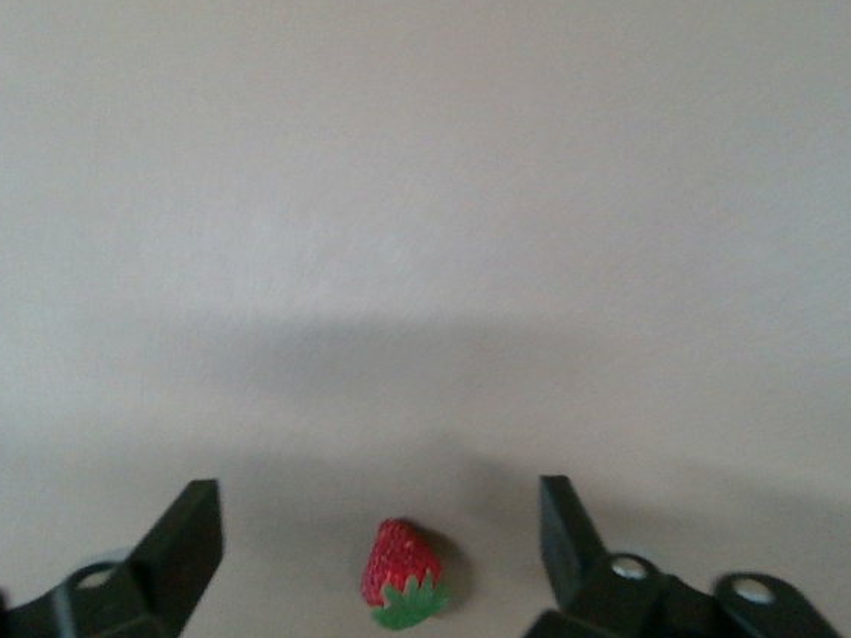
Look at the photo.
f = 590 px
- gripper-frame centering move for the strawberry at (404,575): 0.6 centimetres right, then 6.0 centimetres down
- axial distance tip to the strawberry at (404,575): 5.1 centimetres
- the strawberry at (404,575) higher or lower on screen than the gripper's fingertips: lower
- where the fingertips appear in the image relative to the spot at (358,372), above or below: below
